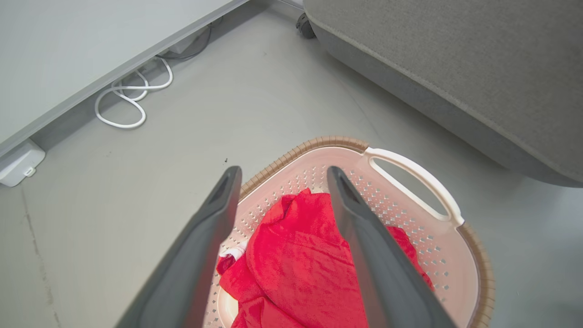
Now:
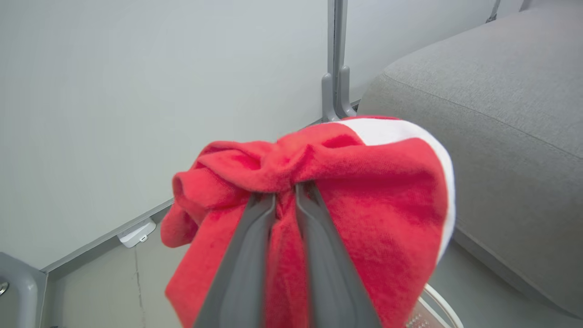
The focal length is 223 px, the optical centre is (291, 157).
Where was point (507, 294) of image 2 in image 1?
[484, 174]
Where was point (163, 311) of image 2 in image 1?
[67, 254]
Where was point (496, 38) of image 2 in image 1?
out of view
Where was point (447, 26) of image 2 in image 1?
out of view
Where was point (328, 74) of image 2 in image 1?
out of view
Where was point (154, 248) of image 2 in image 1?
[45, 182]
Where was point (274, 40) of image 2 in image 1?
out of view
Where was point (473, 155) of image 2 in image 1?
out of view
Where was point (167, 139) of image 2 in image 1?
out of view
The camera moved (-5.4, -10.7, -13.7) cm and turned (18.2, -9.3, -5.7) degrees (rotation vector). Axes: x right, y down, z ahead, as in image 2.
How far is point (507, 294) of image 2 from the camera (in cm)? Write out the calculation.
Same point in image 1: (484, 174)
Lens distortion: too large to triangulate
Depth by eye ≈ 43.1 cm
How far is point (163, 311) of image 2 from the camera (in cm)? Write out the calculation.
Same point in image 1: (67, 254)
Lens distortion: too large to triangulate
Depth by eye ≈ 49.1 cm
